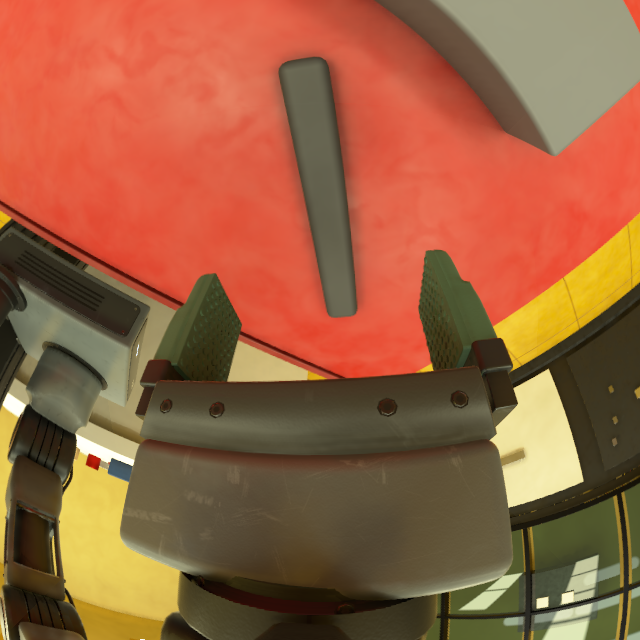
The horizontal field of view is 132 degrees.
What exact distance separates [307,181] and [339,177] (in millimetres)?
21

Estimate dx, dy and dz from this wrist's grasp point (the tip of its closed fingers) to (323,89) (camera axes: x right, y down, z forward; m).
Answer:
(0.001, -0.118, -0.011)

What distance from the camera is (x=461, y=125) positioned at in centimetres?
13.7

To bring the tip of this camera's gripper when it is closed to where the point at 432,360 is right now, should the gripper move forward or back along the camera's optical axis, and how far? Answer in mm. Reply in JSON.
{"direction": "back", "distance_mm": 18}

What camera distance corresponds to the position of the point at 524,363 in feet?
5.565

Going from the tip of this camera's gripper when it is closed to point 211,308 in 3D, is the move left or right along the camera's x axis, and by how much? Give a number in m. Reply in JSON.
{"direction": "left", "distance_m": 0.049}

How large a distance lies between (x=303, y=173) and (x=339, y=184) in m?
0.025

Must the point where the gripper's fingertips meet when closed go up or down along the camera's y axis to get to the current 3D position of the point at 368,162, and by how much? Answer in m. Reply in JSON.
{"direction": "up", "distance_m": 0.094}

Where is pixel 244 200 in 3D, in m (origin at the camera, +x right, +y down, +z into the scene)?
(-0.057, -0.090, 0.191)

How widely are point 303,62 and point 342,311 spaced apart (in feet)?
0.669

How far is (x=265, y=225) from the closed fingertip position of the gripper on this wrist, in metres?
0.107

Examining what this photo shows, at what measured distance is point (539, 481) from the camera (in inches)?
47.54

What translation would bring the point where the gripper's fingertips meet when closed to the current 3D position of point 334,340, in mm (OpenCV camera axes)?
(16, 37, 183)

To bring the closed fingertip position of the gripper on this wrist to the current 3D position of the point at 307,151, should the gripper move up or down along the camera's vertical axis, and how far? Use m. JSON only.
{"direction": "up", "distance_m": 0.091}

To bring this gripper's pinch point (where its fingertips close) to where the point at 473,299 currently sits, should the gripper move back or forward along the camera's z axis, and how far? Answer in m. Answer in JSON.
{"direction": "back", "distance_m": 0.044}

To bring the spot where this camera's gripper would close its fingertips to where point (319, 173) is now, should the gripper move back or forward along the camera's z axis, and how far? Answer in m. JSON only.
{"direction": "forward", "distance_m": 0.030}

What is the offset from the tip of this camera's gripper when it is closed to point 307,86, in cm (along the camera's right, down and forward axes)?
(-0.8, -11.9, -1.2)

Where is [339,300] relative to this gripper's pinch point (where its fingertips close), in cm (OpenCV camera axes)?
(1.6, -0.3, 11.5)

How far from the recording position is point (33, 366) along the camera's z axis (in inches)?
18.79

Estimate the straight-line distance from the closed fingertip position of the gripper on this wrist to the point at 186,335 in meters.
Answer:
0.065
